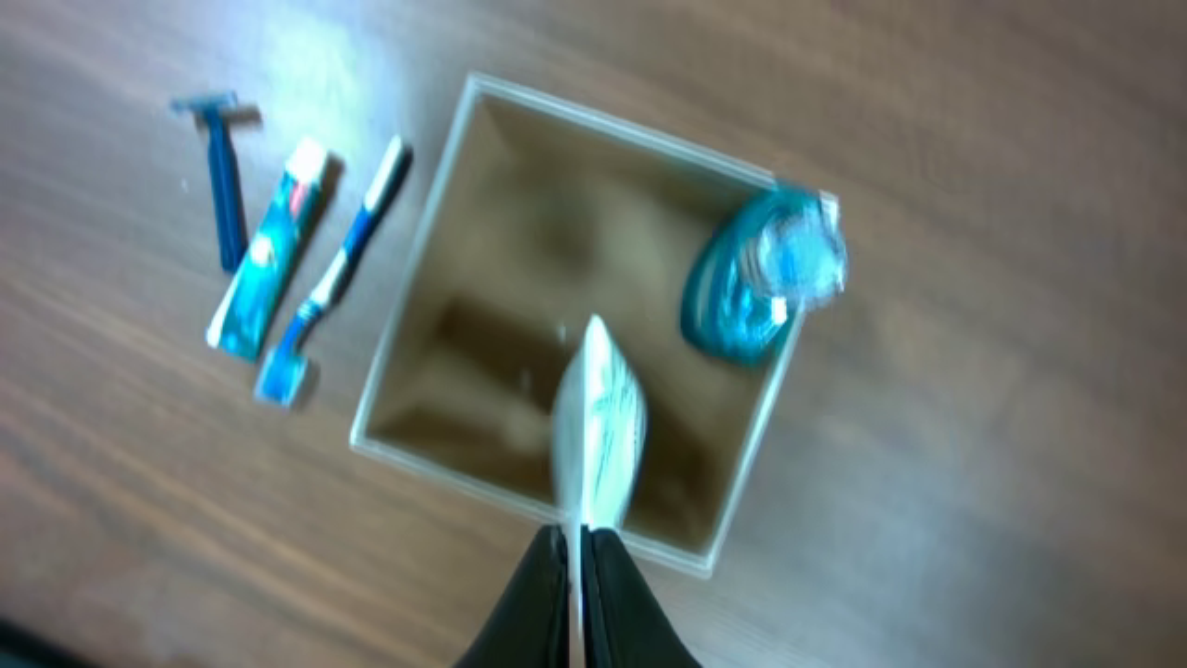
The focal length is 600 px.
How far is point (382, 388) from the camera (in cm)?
39.3
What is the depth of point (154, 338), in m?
0.396
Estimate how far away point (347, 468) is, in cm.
39.6
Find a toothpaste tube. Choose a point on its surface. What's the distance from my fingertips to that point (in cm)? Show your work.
Where the fingertips would meet: at (586, 553), depth ≈ 9.5 cm
Toothpaste tube: at (236, 333), depth ≈ 38.7 cm
Ahead = object depth - fingertip depth = 38.7 - 9.5 = 29.2 cm
Right of the fingertips ≈ -22.7 cm
Down from the fingertips ≈ -3.4 cm
Total distance = √(ahead² + right² + down²) = √(29.2² + (-22.7)² + (-3.4)²) = 37.1 cm
